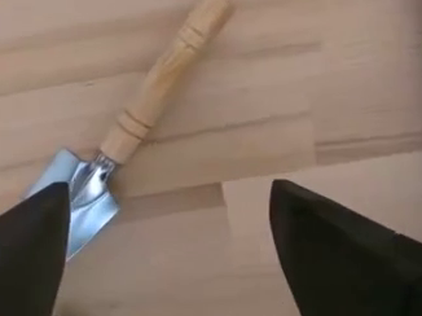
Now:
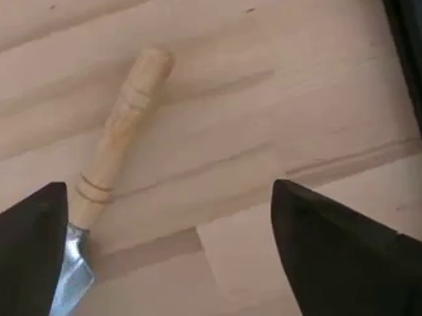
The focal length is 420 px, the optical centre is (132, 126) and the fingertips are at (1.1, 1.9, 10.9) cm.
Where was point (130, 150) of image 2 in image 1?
[172, 94]
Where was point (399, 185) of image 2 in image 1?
out of view
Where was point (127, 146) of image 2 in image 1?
[170, 89]
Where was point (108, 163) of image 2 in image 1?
[150, 101]
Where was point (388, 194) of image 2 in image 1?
[416, 182]
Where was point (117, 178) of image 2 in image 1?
[157, 117]
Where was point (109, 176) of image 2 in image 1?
[150, 114]
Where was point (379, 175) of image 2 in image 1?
[409, 161]
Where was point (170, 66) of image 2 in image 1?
[228, 15]
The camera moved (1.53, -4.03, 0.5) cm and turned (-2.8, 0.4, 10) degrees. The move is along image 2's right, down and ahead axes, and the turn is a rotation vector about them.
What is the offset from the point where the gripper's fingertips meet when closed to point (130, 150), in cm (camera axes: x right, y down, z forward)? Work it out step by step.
In image 1: (172, 94)
Lens distortion: small
With the camera's turn undone = (172, 94) rotated by (2.8, -0.4, -10) degrees = (161, 67)
Parallax in y = 67 - 150 = -83 px
Pixels from centre = 67 - 126 = -59 px
Depth = (focal length × move down - pixels from centre × move ahead) / parallax = (420 × (-4.03) - (-59) × 0.5) / (-83) = (-1692.6 - (-29.5)) / (-83) = -1663.1 / (-83) = 20.0 cm
Right of the camera = (x - centre x) × depth / focal length = (130 - 132) × 20.0 / 420 = -0.1 cm
Down from the camera = (y - centre y) × depth / focal length = (150 - 126) × 20.0 / 420 = 1.1 cm
From the fingertips = (right, down, depth) - fingertips = (-0.1, 1.1, 20.0) - (1.1, 1.9, 10.9) = (-1.2, -0.8, 9.1) cm
Would the fingertips close on that exact spot? no
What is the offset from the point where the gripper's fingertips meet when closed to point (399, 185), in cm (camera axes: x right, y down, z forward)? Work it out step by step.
In image 1: out of view, so can't triangulate
Estimated depth ≈ 20.2 cm
Right of the camera ≈ 13.0 cm
Down from the camera ≈ 2.9 cm
From the fingertips = (right, down, depth) - fingertips = (13.0, 2.9, 20.2) - (1.1, 1.9, 10.9) = (11.9, 1.0, 9.3) cm
Would the fingertips close on that exact spot? no
